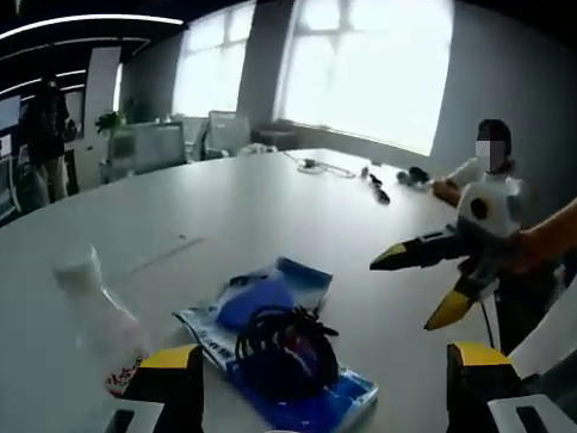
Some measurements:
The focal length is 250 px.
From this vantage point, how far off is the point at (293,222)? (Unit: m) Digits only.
0.6

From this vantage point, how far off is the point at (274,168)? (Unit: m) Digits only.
1.1

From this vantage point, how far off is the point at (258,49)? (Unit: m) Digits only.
2.6

